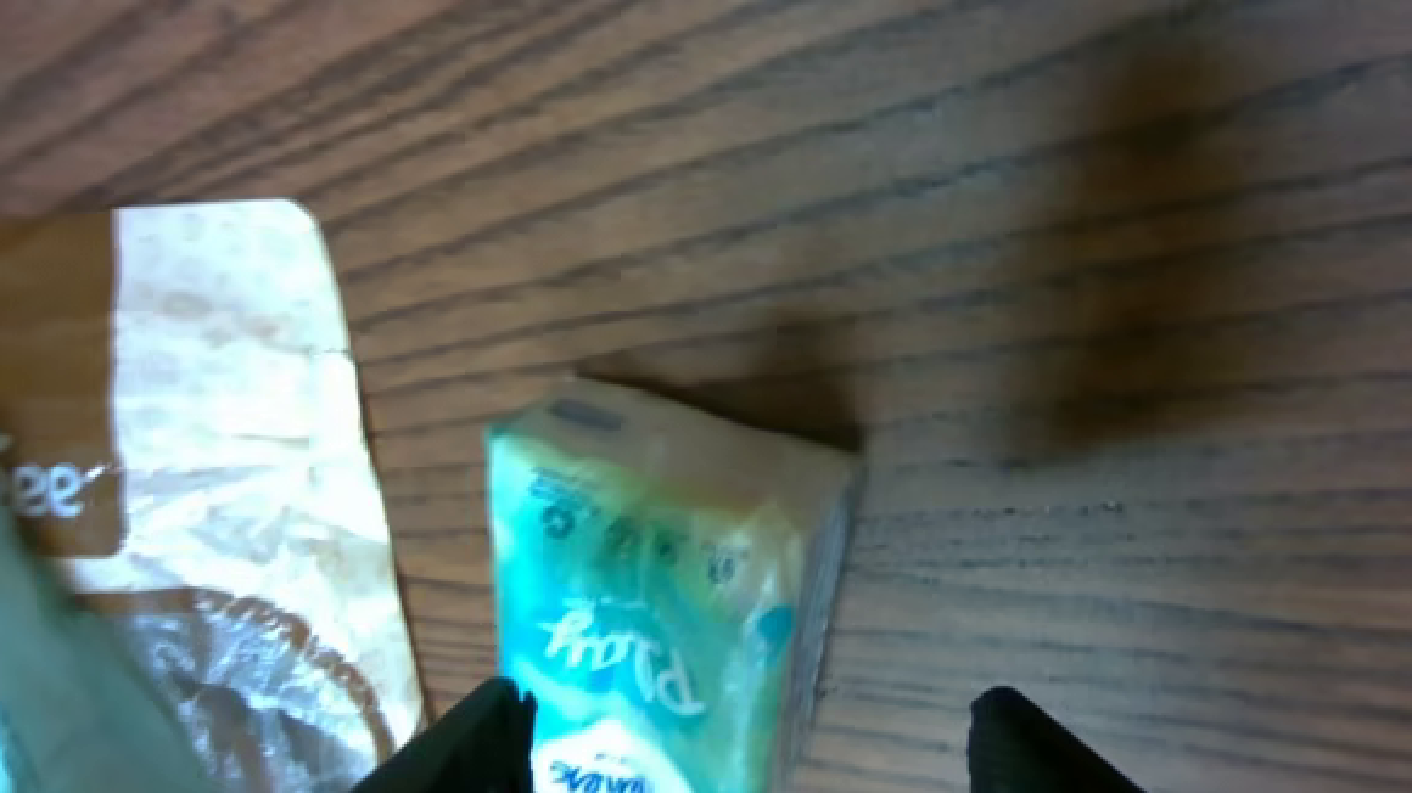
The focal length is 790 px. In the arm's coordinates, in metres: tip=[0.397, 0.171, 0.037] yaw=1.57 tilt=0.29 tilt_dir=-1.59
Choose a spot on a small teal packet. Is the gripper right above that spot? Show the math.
Small teal packet: at (665, 509)
Where the gripper would land: (785, 682)
Gap right in the picture ≈ -0.017 m
Gap up in the picture ≈ 0.021 m
Picture right, in the arm's axes = (cos(yaw), sin(yaw)) = (cos(1.57), sin(1.57)) = (0.001, 1.000)
Picture up, in the arm's axes = (-sin(yaw), cos(yaw)) = (-1.000, 0.001)
Move = gap right · picture right + gap up · picture up = -0.017 · (0.001, 1.000) + 0.021 · (-1.000, 0.001) = (-0.021, -0.017) m
Goal = tip + move = (0.397, 0.171) + (-0.021, -0.017) = (0.376, 0.154) m
Distance to move = √((-0.021)² + (-0.017)²) = 0.027 m
Lined up (within 0.02 m)? 0.027 ≥ 0.02, so no
